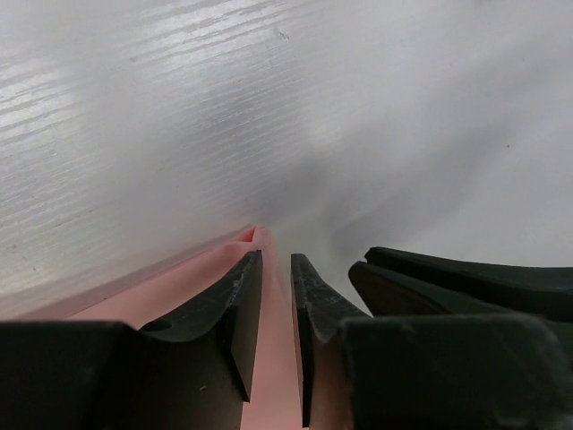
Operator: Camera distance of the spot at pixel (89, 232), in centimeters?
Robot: Close to 14.2 cm.
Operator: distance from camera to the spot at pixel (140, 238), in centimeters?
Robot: I'd say 15.1 cm.
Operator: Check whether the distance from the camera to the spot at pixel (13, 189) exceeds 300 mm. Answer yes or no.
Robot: no
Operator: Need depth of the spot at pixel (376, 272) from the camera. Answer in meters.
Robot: Looks like 0.153 m.
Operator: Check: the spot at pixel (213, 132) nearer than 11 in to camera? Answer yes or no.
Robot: yes
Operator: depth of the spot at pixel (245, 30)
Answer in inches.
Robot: Roughly 5.6 in from the viewpoint.
